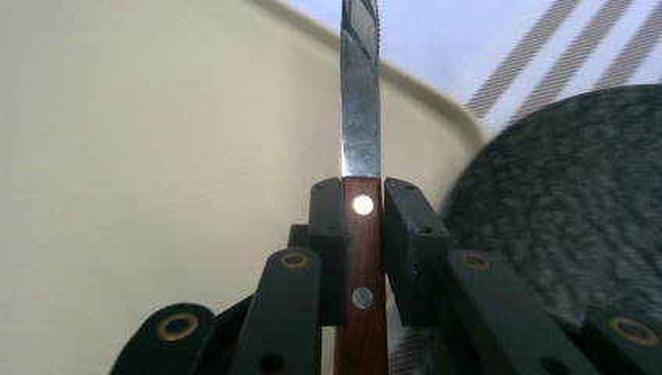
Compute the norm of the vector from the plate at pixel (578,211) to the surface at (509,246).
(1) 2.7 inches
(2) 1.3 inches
(2) 1.3 inches

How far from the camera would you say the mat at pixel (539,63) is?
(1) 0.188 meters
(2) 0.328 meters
(1) 0.188 meters

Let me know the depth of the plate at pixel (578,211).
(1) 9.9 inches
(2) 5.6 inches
(2) 5.6 inches

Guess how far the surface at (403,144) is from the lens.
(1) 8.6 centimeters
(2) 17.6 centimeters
(2) 17.6 centimeters

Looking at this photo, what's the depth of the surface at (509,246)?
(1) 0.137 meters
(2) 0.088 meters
(1) 0.137 meters

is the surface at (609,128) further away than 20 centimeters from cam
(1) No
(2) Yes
(1) No

